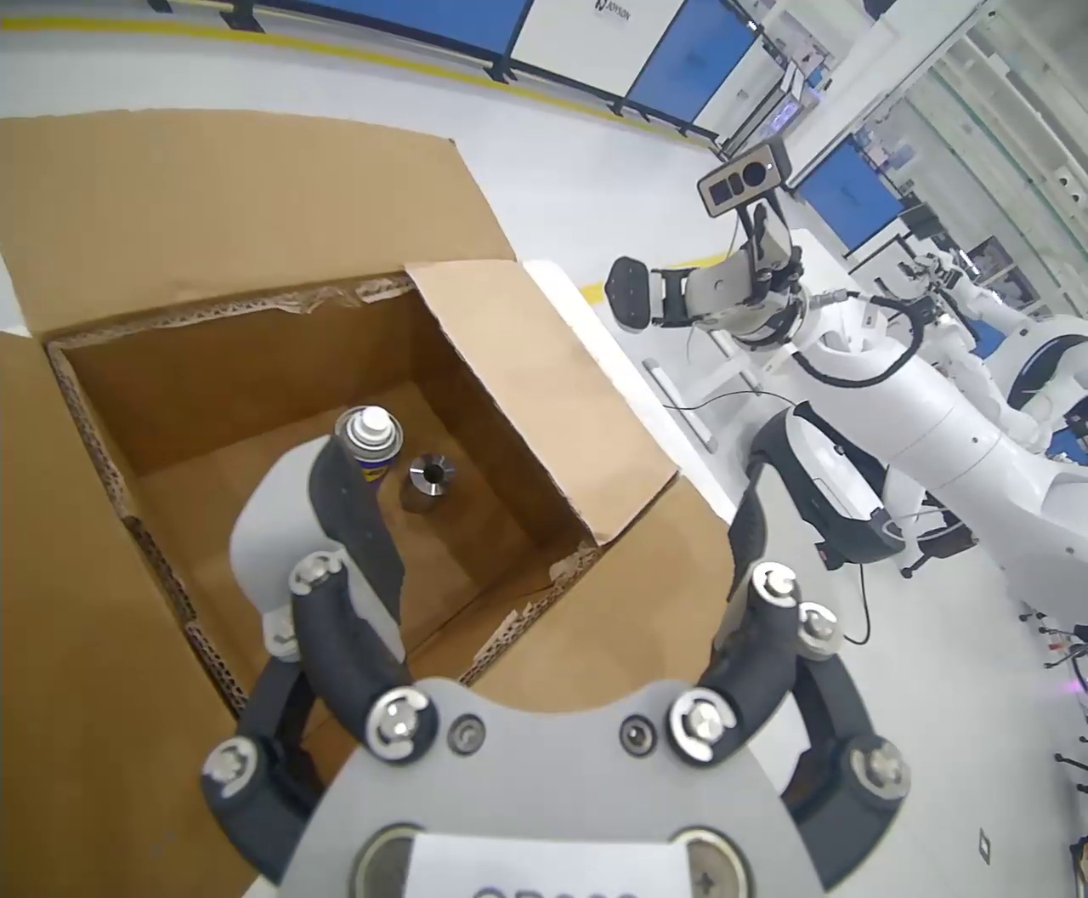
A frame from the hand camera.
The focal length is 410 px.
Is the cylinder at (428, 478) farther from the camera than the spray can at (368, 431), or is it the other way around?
cylinder
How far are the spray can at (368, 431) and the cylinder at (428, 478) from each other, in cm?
9.1
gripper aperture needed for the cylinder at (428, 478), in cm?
3.5
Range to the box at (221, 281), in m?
0.204
